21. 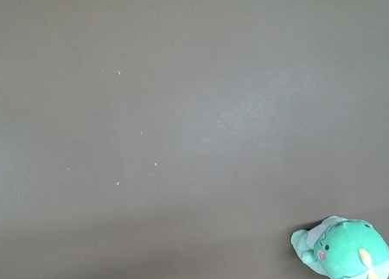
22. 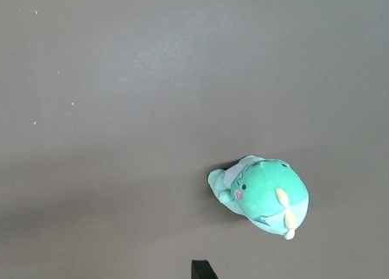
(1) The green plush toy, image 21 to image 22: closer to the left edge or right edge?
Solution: left edge
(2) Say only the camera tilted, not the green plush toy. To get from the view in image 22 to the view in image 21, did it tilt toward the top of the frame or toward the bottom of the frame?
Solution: toward the top of the frame
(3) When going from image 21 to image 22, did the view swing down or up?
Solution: down
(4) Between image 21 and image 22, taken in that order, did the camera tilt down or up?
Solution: down
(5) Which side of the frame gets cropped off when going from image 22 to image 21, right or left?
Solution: right
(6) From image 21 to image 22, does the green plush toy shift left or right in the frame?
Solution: left
